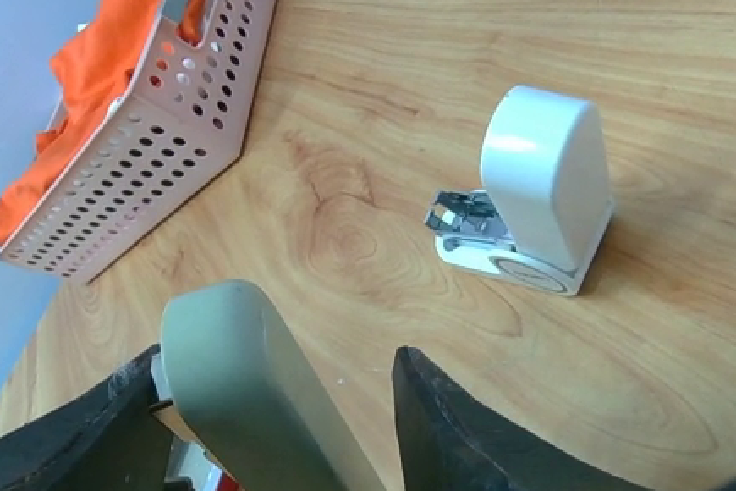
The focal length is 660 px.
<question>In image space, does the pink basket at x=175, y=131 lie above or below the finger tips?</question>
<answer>above</answer>
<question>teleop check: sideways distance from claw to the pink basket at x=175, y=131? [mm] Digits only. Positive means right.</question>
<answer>-81</answer>
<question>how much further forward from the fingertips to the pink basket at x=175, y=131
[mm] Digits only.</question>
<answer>253</answer>
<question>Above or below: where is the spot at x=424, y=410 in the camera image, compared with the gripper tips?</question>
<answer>below</answer>
